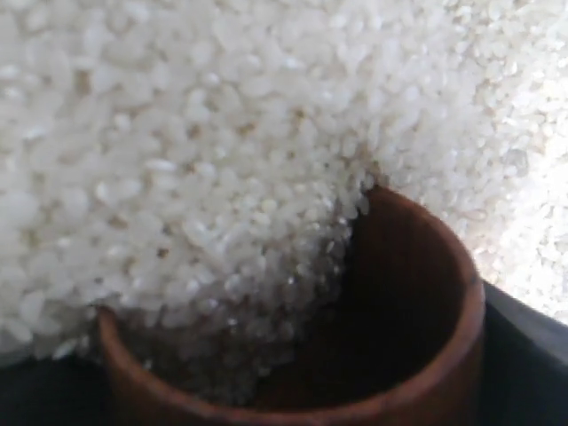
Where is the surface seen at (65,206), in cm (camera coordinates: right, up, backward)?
(-3.7, -0.2, -7.4)

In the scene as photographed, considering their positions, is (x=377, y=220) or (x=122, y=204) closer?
(x=122, y=204)

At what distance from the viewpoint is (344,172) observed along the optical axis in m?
0.100

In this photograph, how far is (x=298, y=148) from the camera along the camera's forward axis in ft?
0.304

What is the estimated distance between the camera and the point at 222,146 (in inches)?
3.34

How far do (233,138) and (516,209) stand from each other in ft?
0.295

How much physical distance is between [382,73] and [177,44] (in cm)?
4.6

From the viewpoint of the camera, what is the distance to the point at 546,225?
132mm

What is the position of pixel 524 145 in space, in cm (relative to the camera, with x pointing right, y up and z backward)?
(6.7, 1.4, -12.2)

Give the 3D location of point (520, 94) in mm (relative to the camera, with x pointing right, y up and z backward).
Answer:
(63, 27, -118)

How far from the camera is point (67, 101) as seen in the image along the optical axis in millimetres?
70

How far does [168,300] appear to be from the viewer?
0.279 feet

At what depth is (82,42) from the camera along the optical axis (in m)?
0.068

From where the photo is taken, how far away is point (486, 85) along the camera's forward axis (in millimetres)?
113

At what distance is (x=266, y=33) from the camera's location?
81 millimetres

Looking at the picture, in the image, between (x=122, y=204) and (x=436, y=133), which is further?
(x=436, y=133)

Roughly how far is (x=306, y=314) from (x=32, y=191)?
6.5 centimetres

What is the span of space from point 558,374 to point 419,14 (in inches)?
2.99

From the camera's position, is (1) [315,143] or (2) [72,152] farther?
(1) [315,143]

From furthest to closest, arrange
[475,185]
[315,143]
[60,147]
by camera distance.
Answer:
1. [475,185]
2. [315,143]
3. [60,147]

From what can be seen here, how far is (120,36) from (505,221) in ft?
0.370

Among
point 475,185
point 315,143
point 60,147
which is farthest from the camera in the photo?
point 475,185
